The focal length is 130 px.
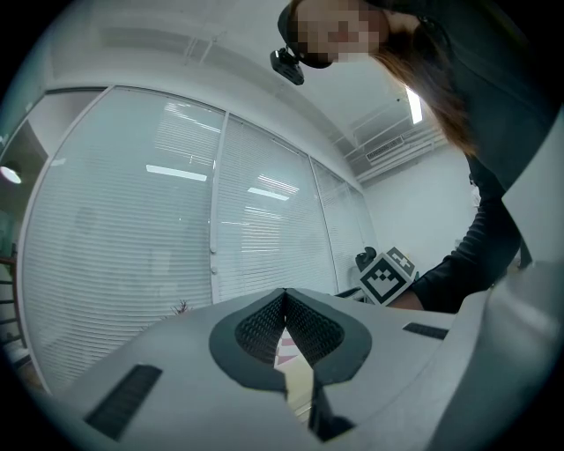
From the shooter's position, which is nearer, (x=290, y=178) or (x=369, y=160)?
(x=290, y=178)

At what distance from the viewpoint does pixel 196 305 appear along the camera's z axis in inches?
20.08

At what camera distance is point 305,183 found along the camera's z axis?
1.391 m

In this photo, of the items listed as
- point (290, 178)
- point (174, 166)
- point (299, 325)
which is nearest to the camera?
point (299, 325)

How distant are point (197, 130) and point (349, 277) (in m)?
2.059

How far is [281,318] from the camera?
0.300 feet

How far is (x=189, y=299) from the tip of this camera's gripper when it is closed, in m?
0.671

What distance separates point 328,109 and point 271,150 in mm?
2130

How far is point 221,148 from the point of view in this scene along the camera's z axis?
2.757ft

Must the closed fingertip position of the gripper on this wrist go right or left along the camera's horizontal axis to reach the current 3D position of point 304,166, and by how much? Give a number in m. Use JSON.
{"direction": "right", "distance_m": 0.232}

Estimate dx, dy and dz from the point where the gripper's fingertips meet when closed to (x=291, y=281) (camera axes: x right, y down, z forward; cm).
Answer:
(4.0, 34.4, 78.5)

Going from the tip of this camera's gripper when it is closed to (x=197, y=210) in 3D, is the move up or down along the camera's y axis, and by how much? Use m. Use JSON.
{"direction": "up", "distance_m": 0.137}

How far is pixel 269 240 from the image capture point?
886mm

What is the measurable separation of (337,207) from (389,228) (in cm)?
199.0

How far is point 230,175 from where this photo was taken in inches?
32.91

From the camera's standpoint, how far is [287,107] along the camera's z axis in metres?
1.904

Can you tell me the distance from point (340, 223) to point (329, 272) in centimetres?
72.4

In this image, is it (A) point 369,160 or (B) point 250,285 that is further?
(A) point 369,160

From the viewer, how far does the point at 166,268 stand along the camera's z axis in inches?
18.91

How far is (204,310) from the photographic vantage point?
0.213 feet

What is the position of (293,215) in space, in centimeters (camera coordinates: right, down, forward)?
(7.3, -8.4, 111.2)

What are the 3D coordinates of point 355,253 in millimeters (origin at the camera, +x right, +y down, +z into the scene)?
(1014, 400, 1743)

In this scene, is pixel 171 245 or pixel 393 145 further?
pixel 393 145

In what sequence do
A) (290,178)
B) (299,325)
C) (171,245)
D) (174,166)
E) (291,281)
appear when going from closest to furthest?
1. (299,325)
2. (171,245)
3. (174,166)
4. (291,281)
5. (290,178)

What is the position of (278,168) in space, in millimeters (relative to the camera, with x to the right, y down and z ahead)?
(-51, -527, 1177)

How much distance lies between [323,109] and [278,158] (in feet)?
6.927

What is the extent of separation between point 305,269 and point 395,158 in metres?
3.565
